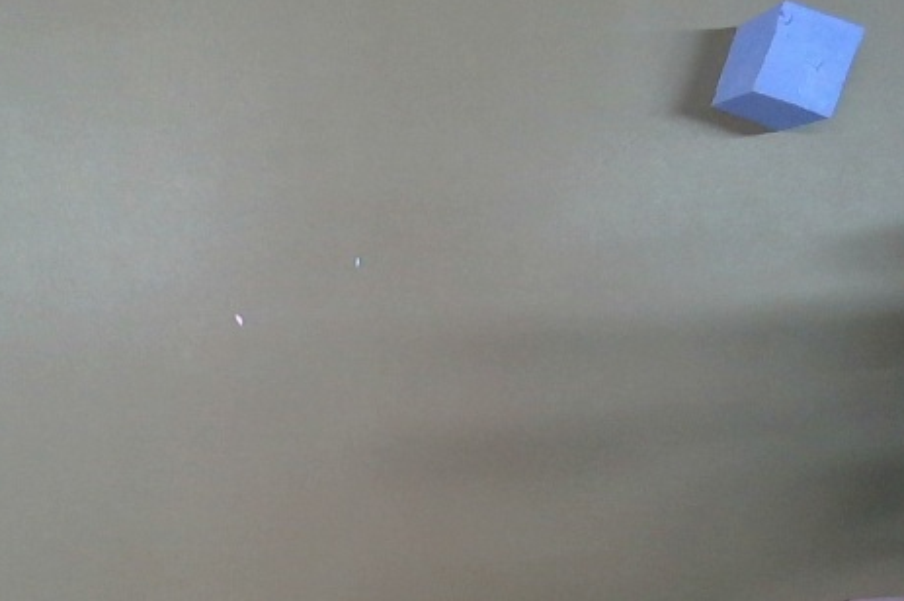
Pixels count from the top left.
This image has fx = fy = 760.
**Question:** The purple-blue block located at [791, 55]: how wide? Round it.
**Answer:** about 8cm

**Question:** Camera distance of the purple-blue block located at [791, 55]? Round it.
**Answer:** about 51cm

